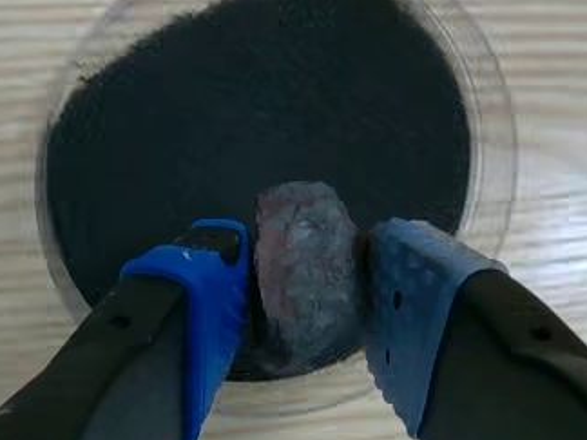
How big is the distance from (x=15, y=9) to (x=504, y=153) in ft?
0.343

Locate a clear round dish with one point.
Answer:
(488, 113)

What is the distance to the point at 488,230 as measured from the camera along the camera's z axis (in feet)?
0.540

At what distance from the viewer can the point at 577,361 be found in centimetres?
9.6

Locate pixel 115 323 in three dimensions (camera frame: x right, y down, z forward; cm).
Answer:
(-2.6, 1.5, 10.3)

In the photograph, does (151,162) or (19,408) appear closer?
(19,408)

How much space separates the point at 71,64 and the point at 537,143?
0.100 m

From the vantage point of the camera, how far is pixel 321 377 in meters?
0.162

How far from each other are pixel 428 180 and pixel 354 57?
3.1cm

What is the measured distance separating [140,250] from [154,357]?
42 millimetres

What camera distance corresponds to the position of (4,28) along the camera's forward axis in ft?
0.410

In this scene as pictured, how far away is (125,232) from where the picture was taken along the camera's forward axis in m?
0.138

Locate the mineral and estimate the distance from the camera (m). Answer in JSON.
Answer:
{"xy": [307, 254], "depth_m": 0.136}

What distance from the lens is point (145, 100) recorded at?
0.134 m

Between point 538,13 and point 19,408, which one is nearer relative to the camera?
point 19,408

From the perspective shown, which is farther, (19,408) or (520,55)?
(520,55)

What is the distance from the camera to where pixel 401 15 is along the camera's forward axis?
144mm

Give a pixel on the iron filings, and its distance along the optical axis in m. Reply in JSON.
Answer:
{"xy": [258, 87], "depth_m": 0.139}

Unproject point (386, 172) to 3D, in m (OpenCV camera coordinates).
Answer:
(0.019, -0.010, 0.150)

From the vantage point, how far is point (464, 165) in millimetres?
157
